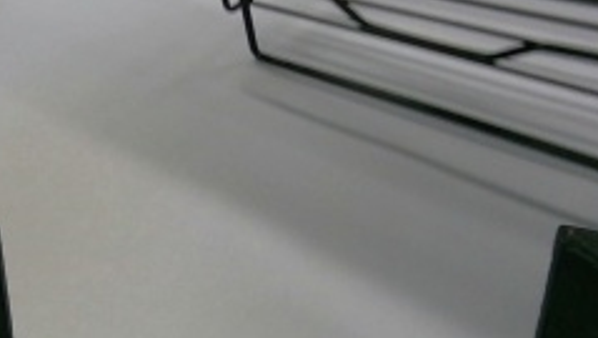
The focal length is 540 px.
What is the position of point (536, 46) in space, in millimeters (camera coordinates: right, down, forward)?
(104, -54, 264)

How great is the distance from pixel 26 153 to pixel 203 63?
0.103 meters

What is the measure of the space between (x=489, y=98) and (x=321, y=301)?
0.122 metres

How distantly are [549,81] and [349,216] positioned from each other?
0.367 ft

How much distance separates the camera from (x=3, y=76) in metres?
0.303

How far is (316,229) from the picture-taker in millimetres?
207

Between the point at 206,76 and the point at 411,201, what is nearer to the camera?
the point at 411,201

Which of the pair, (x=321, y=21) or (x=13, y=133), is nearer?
(x=13, y=133)

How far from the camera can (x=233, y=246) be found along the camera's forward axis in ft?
0.669

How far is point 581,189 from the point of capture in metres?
0.210

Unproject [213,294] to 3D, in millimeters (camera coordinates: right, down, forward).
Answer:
(-31, 45, 190)

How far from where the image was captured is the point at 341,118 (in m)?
0.248

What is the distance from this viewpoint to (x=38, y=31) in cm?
33.6

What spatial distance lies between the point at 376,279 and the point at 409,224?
2.7 centimetres

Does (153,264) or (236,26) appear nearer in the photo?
(153,264)

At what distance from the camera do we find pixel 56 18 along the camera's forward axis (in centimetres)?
34.4

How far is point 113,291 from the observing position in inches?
7.59

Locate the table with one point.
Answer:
[193,281]
